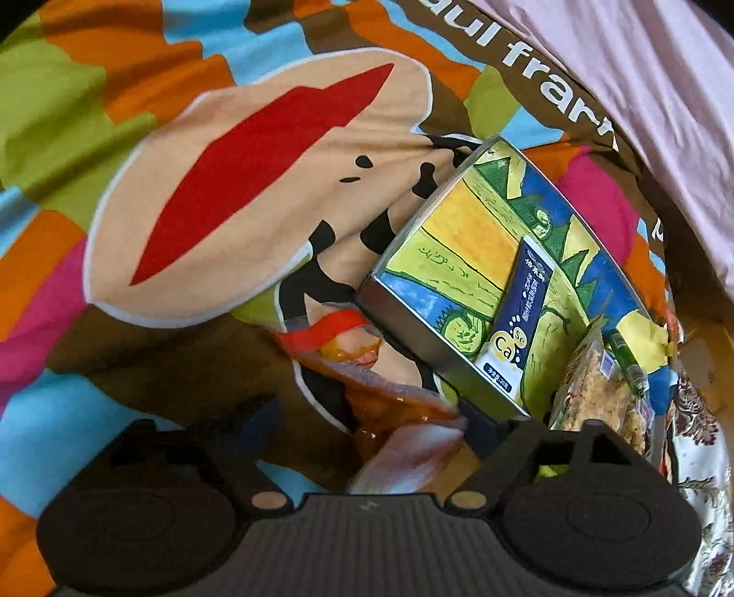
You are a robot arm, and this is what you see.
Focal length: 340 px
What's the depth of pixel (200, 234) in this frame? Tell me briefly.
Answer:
Roughly 0.150 metres.
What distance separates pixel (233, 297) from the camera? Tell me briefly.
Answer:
Approximately 0.136 metres.
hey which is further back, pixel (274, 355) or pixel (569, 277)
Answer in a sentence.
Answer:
Pixel (569, 277) is farther.
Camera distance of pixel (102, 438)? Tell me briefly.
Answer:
0.087 metres or so.
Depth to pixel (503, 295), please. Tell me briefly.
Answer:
Close to 0.255 metres.
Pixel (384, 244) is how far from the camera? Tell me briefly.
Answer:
Around 0.233 metres.
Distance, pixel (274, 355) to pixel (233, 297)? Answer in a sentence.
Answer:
It's about 0.034 metres.
